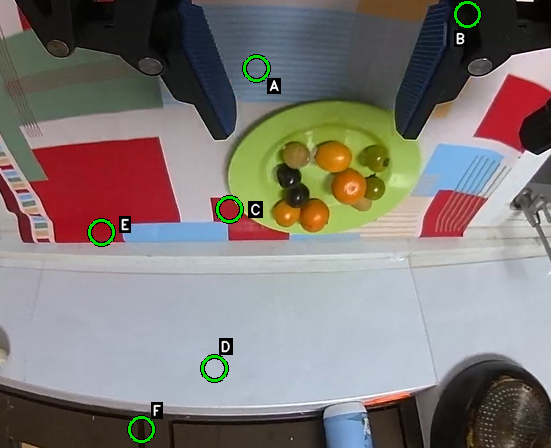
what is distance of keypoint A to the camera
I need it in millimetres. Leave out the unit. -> 272
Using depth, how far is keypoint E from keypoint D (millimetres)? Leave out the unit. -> 245
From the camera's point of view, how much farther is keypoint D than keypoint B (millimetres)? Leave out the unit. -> 330
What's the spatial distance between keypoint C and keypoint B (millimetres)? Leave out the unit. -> 395
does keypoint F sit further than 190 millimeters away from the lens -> Yes
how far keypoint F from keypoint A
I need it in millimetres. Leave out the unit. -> 469
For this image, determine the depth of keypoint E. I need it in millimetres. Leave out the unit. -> 441
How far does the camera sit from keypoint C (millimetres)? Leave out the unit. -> 436
